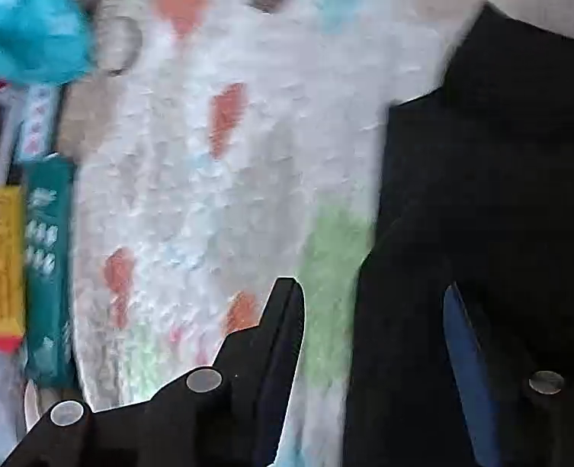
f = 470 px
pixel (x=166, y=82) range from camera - 48.5 cm
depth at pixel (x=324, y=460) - 23.1 cm
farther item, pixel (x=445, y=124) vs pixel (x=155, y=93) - Pixel (x=155, y=93)
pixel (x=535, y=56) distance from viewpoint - 12.2 cm
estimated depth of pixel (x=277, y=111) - 30.2 cm
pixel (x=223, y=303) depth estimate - 33.4 cm
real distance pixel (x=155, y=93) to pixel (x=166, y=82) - 3.0 cm
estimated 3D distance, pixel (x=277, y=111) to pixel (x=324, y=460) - 21.4 cm
